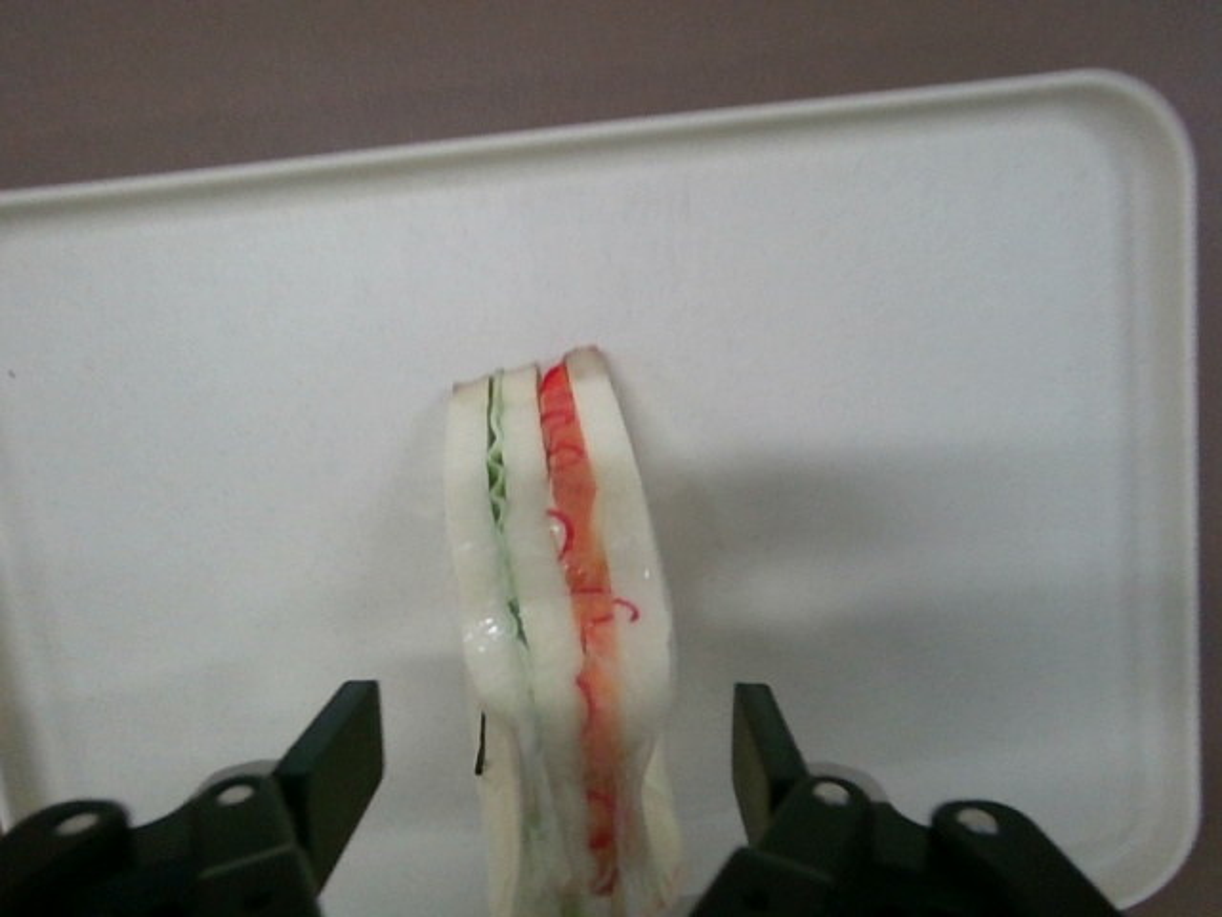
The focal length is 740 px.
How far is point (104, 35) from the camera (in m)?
0.211
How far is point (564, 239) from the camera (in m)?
0.220
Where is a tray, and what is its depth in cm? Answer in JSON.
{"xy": [917, 344], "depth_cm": 22.8}
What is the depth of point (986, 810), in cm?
10.1
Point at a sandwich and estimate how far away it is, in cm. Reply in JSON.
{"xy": [564, 612], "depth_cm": 16.8}
